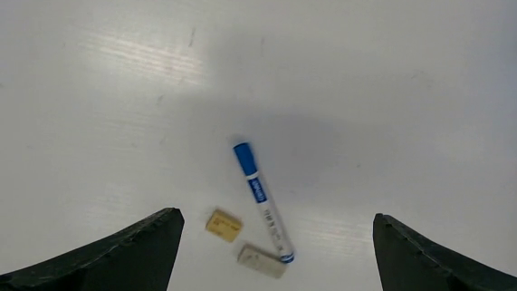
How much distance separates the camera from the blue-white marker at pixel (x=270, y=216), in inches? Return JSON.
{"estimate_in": 14.9}
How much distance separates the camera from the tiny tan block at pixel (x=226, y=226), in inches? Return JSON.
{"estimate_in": 14.6}
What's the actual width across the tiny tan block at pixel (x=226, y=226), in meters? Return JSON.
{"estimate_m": 0.034}
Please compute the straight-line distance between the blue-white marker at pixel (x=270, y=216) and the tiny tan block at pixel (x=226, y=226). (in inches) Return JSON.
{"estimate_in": 1.8}
